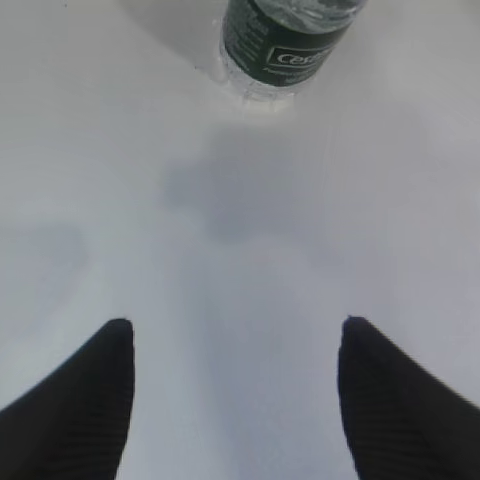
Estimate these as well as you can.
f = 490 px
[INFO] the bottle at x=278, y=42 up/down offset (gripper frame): up by 7.0 cm
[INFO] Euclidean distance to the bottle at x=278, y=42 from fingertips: 12.9 cm
